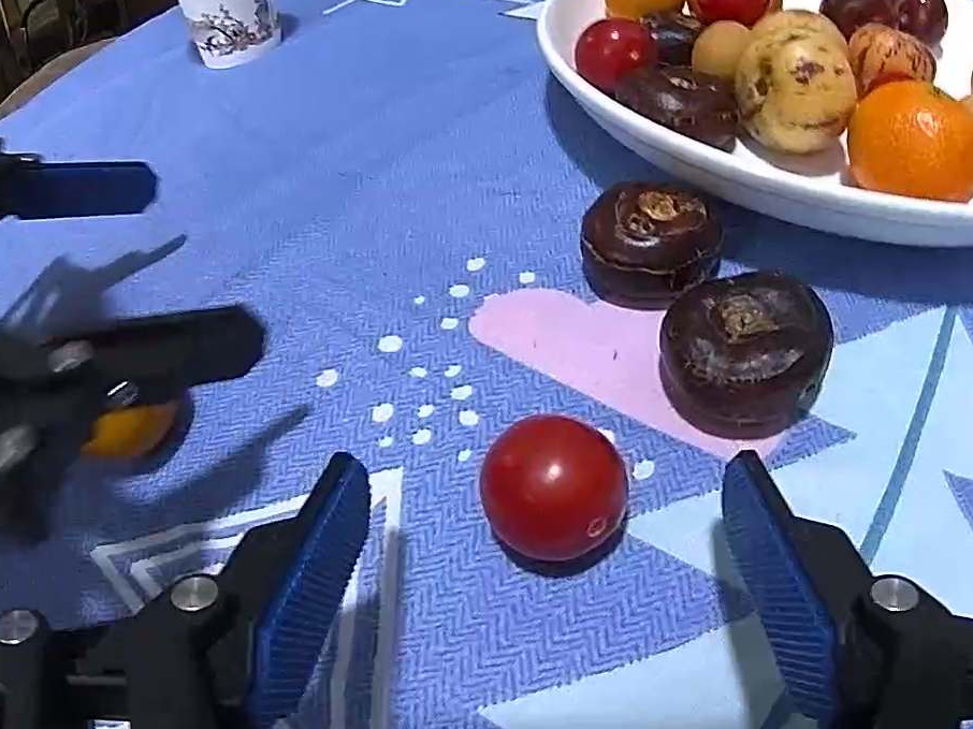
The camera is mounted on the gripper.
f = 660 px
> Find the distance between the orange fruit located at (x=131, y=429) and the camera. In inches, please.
5.8 inches
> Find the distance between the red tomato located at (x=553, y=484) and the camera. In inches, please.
4.9 inches
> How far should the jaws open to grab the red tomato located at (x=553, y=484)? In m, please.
0.030 metres
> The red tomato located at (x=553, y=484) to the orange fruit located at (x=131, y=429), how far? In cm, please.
11.3 centimetres
